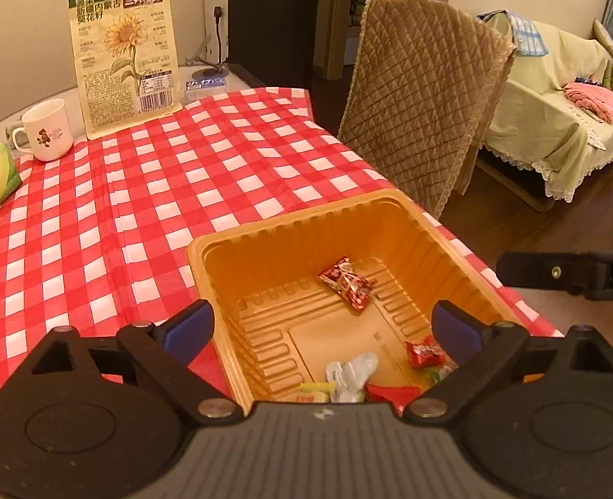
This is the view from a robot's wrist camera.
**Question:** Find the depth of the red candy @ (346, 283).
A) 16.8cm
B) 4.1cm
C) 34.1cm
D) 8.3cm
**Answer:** C)

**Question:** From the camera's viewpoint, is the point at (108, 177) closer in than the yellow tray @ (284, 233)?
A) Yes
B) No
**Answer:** B)

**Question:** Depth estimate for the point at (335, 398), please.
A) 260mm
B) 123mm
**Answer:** A)

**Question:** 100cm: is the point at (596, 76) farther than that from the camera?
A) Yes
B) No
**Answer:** A)

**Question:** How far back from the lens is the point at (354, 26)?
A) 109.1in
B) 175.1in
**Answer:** A)

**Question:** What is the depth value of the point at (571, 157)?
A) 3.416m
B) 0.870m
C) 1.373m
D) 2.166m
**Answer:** C)

